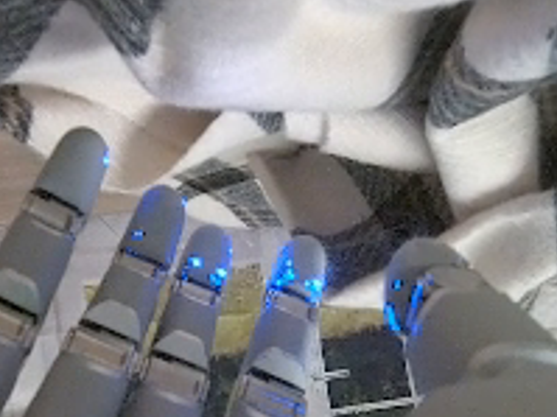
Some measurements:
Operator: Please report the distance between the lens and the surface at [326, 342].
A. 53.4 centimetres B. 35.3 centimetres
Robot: A
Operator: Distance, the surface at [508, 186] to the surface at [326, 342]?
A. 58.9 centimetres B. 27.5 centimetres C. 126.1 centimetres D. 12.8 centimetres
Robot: B
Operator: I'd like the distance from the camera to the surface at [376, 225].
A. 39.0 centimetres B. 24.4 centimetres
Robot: A
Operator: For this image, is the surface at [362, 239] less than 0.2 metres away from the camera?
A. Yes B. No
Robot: B
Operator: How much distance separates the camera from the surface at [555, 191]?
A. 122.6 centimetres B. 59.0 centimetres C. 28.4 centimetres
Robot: C
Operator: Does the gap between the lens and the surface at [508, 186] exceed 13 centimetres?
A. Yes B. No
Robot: A
